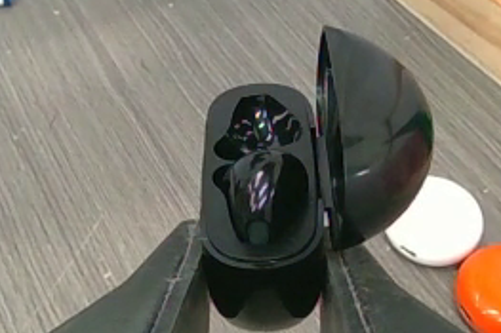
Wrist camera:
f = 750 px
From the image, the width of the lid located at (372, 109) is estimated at 0.7 inches.
